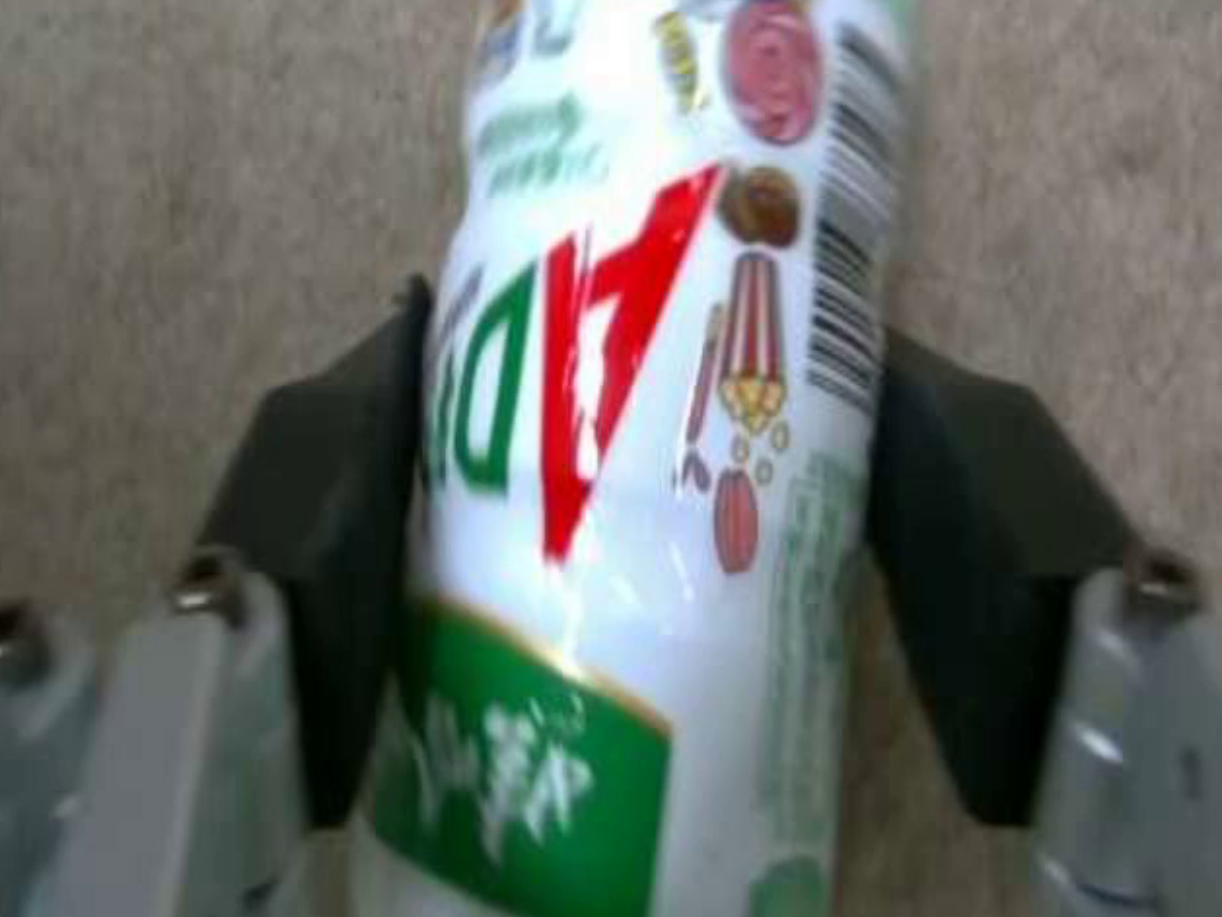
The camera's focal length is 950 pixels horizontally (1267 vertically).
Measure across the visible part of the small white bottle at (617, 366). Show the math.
Real span ≈ 5.3 cm
Edges: (424, 348), (878, 391)
Span in pixels = √((878 - 424)² + (391 - 348)²) = 456 px
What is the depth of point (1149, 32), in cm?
12.9
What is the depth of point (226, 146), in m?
0.150
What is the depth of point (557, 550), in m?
0.097
